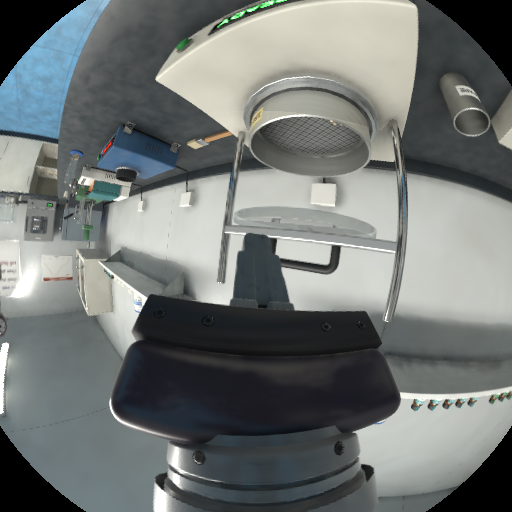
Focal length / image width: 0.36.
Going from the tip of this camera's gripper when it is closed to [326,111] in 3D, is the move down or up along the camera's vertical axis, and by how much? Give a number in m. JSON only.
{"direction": "up", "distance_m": 0.163}

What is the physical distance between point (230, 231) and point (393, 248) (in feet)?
0.819

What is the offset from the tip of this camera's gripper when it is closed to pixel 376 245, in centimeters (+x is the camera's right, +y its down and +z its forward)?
(15.3, -0.7, 4.6)

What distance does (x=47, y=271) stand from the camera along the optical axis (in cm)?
160.4

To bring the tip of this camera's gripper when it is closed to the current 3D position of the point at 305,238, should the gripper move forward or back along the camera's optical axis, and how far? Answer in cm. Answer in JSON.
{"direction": "forward", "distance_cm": 9.3}

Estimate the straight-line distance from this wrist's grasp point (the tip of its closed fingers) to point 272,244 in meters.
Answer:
0.136

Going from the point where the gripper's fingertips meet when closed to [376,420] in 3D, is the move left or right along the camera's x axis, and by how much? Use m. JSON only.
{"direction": "right", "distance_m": 0.039}

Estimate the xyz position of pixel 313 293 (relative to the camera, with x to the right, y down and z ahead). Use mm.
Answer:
(186, 121, 572)

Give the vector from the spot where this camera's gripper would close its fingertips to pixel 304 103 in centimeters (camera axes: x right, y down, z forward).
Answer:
(5.9, -17.6, 1.0)

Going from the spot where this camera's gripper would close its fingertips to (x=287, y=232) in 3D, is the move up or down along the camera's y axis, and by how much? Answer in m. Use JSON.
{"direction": "up", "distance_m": 0.027}

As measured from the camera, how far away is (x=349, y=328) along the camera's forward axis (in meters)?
0.063

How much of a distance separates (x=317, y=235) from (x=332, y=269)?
0.170 ft

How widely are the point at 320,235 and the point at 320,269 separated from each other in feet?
0.158

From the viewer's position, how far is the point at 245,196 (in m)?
0.702

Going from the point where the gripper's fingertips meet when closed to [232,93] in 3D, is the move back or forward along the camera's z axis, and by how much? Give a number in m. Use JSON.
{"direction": "forward", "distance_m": 0.052}

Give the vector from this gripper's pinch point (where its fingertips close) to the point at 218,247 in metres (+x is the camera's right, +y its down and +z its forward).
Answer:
(-0.156, -0.030, 0.613)

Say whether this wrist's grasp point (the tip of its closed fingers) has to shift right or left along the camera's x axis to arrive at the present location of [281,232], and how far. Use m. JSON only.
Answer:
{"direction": "right", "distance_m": 0.038}

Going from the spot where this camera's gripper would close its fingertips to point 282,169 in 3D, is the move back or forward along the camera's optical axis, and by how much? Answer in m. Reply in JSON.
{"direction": "forward", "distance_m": 0.196}

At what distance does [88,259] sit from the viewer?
1293 millimetres

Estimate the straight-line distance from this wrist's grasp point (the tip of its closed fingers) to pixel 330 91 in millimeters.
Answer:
230
